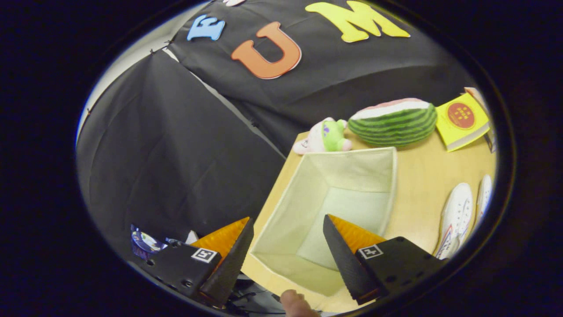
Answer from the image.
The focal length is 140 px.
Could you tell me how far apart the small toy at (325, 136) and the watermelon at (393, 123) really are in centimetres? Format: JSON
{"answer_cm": 21.4}
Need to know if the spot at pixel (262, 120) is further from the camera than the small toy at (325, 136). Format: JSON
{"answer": true}
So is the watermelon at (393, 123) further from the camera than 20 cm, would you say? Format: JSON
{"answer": true}
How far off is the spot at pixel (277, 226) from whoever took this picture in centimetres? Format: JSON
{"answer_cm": 25.8}
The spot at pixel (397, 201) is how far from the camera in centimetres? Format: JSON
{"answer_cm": 23.9}
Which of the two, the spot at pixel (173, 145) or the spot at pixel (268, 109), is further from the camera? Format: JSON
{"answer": "spot at pixel (268, 109)"}
